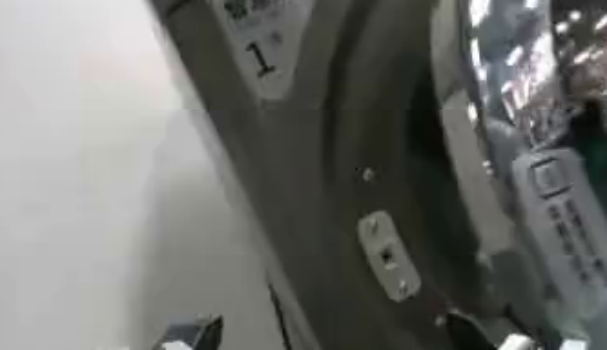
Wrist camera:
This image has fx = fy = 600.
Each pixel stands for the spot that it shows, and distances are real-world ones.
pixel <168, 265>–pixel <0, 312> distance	34 cm
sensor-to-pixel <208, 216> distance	122 cm
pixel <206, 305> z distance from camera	120 cm
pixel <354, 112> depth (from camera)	56 cm
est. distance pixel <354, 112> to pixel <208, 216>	71 cm
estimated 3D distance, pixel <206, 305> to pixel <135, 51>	53 cm
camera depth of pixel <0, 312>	117 cm
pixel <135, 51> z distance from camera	124 cm
